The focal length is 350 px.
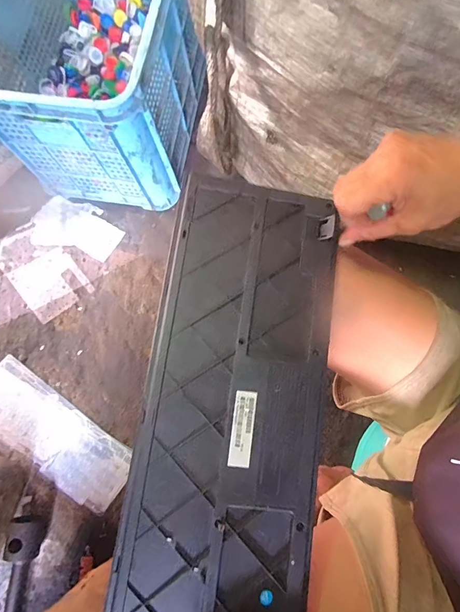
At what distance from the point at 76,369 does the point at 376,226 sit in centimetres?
71.4

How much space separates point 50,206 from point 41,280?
18.5cm

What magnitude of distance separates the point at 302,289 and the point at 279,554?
220mm

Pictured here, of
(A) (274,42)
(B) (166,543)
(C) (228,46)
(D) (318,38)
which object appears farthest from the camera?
(C) (228,46)

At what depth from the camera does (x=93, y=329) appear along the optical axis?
33.13 inches

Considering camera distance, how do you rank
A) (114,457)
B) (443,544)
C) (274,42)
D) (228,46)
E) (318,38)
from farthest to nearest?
1. (114,457)
2. (228,46)
3. (274,42)
4. (318,38)
5. (443,544)

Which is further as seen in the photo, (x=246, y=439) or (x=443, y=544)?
(x=443, y=544)

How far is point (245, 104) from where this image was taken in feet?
2.264

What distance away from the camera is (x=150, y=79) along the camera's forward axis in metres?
0.714

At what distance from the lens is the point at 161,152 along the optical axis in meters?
0.801

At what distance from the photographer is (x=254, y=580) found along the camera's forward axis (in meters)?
0.247

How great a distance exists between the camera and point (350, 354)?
0.385 metres

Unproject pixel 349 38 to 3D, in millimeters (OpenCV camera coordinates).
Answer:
(138, -298, 426)

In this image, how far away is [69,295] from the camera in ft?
2.863

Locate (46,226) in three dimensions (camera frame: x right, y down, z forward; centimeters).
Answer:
(-43.0, -18.1, 91.7)

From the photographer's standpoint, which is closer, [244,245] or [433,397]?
[244,245]

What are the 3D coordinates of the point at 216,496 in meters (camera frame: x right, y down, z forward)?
(-0.010, 0.151, 0.264)

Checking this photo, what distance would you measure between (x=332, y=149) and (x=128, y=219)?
52.0 centimetres

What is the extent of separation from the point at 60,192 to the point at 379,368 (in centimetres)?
85.1

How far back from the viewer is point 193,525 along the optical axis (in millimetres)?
257

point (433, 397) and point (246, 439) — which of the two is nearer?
point (246, 439)

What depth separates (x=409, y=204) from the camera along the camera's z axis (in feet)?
0.899

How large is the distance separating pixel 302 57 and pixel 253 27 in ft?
0.311
